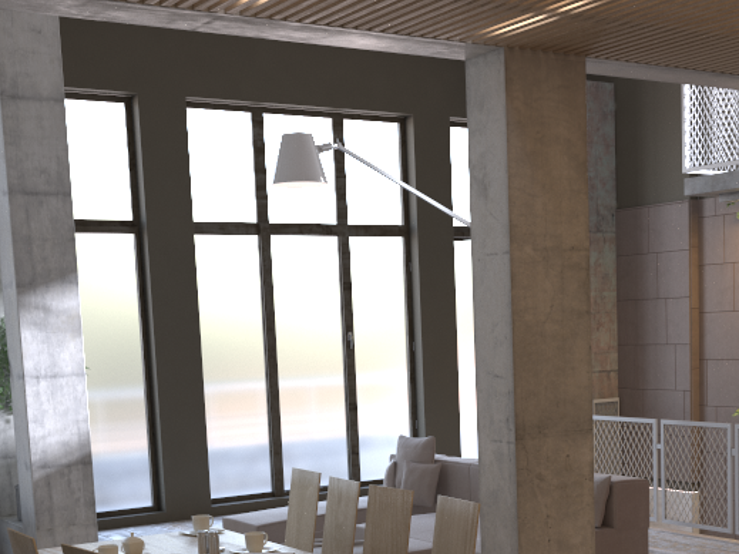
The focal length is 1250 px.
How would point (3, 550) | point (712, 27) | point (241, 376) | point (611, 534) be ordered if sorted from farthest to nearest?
point (241, 376) > point (3, 550) > point (611, 534) > point (712, 27)

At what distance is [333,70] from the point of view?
1411 cm

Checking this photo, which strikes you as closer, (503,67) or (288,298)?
(503,67)

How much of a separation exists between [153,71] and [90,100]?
0.68m

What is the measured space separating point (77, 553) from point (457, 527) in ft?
5.23

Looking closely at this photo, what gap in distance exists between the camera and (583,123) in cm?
663

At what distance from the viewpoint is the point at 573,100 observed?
6.60m

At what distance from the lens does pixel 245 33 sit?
5.99 metres

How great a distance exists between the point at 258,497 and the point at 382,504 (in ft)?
26.4

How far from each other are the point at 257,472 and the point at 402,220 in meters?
3.38

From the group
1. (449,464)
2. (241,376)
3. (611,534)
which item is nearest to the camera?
(611,534)

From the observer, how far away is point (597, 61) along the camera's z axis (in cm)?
679

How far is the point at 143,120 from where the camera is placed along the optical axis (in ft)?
42.5

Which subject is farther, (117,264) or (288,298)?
(288,298)

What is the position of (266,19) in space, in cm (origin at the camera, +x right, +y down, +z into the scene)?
(-43, -109, 574)

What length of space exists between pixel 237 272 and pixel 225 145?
4.28 ft

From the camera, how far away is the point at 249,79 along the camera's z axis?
535 inches

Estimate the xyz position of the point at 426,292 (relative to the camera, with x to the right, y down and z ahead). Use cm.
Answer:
(66, 19, 1458)

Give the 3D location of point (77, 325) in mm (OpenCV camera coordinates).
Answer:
(-2364, 413, 10422)

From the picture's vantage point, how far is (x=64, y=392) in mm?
10331

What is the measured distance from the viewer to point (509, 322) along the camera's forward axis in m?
6.36

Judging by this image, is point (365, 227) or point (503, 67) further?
point (365, 227)

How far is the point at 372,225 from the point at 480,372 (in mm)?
7966
